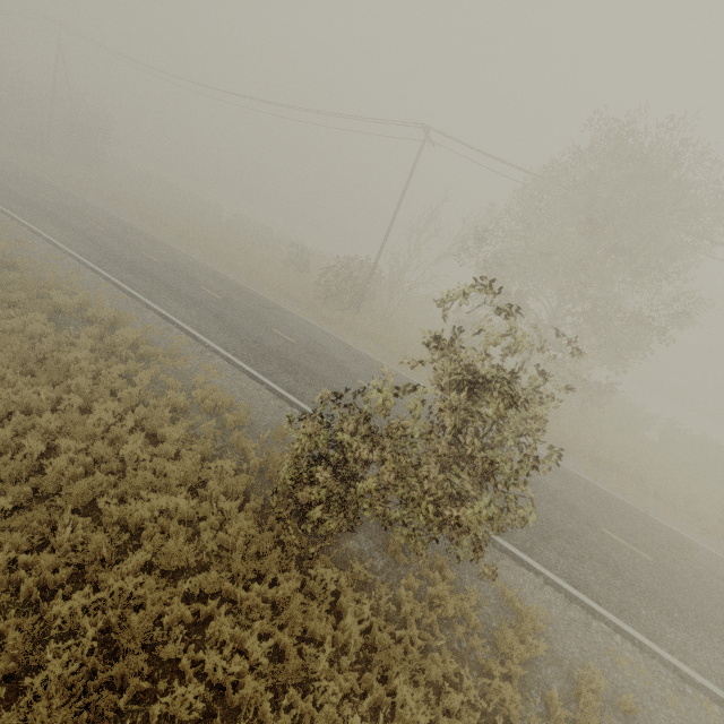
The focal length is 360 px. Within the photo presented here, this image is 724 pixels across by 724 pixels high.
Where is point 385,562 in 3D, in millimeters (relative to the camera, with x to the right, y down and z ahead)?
(518, 4485, 8086)

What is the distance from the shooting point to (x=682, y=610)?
976 cm

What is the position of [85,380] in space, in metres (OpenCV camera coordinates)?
(-7.33, 0.49, 9.59)

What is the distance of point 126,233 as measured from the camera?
73.8ft

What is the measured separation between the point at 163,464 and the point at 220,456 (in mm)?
1371

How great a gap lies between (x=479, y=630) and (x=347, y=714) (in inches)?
121

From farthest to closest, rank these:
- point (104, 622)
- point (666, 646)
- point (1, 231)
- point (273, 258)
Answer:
point (273, 258) → point (1, 231) → point (666, 646) → point (104, 622)

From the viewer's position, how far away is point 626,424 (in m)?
24.0

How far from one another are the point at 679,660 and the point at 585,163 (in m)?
18.0

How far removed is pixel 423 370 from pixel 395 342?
3.52m

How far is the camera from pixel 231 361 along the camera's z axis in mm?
13391

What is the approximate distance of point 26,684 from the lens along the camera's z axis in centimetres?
438

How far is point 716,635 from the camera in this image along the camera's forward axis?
9.38 meters

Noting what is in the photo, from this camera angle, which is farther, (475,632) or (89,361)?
(89,361)

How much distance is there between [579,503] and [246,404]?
11995 millimetres

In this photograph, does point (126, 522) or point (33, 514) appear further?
point (126, 522)

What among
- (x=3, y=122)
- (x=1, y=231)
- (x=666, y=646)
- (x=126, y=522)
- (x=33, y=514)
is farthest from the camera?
(x=3, y=122)

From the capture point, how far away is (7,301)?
11.6 m

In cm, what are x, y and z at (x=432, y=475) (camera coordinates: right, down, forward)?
(126, 203, 646)

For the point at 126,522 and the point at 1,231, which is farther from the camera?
the point at 1,231
